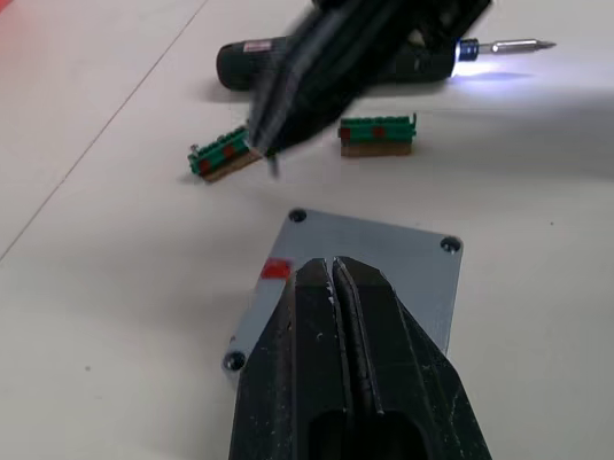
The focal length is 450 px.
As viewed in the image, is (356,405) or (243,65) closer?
(356,405)

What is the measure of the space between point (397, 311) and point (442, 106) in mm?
266

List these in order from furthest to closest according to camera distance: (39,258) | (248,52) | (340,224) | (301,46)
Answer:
(248,52) → (39,258) → (340,224) → (301,46)

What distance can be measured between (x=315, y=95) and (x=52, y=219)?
0.718 feet

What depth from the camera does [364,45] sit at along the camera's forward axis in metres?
0.139

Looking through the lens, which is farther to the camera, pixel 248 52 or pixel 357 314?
pixel 248 52

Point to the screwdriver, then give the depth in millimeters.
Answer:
(247,64), 313 millimeters

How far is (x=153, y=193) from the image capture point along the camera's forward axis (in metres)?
0.282

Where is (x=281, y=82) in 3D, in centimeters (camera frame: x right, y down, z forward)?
(-0.8, -4.6, 14.1)

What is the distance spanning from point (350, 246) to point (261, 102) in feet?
0.200

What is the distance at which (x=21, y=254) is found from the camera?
0.862 ft

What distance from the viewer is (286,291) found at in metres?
0.076

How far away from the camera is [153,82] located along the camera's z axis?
0.363m

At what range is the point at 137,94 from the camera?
35.5 centimetres

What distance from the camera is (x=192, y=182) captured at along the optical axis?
28.4cm

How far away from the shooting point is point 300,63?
13.7 centimetres

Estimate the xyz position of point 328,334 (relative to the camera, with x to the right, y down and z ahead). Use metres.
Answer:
(0.003, 0.015, 0.067)
